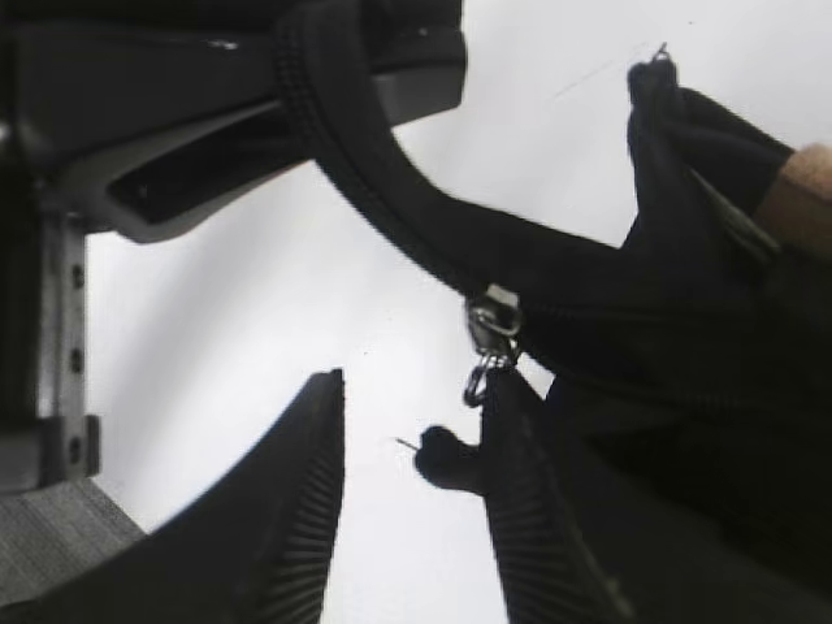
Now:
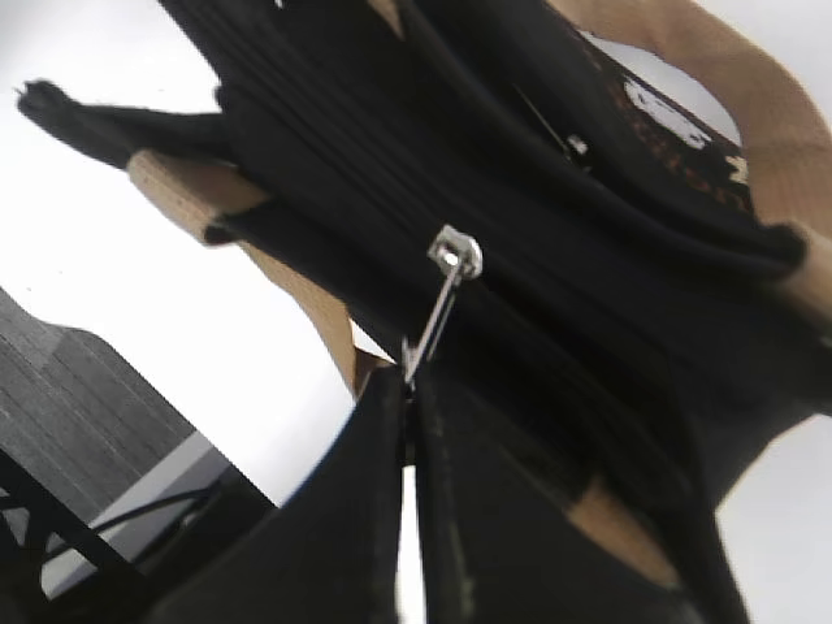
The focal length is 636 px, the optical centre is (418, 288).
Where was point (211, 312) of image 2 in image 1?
[419, 570]
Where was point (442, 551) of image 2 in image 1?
on the gripper
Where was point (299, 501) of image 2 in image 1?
on the gripper
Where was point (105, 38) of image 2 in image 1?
[280, 289]
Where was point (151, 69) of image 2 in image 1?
[329, 312]
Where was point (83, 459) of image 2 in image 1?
out of view
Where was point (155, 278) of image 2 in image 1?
[349, 536]
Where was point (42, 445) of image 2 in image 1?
out of view
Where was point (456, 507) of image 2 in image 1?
on the gripper
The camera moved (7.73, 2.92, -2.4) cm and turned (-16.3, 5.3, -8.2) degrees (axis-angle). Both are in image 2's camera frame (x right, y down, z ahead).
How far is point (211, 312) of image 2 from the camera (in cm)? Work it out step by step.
Match in image 1: (419, 570)
Lens distortion: small
With the camera's turn undone = (419, 570) rotated by (16.3, -5.3, 8.2) degrees = (337, 368)
Parallax in x = 337 - 211 = 126 px
Pixels from centre = 337 - 418 = -81 px
Depth = (focal length * move right - pixels from centre * move ahead) / parallax = (636 * 7.73 - (-81) * (-2.4)) / 126 = (4916.28 - 194.4) / 126 = 4721.88 / 126 = 37.5 cm
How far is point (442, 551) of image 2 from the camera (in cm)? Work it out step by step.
Match in image 1: it moves with the camera, so can't triangulate
Depth by eye: about 6.7 cm
